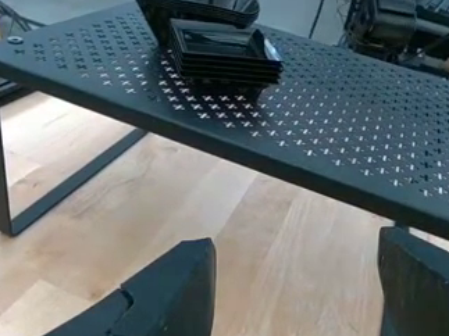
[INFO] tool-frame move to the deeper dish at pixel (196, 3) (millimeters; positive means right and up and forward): [-49, +55, +239]
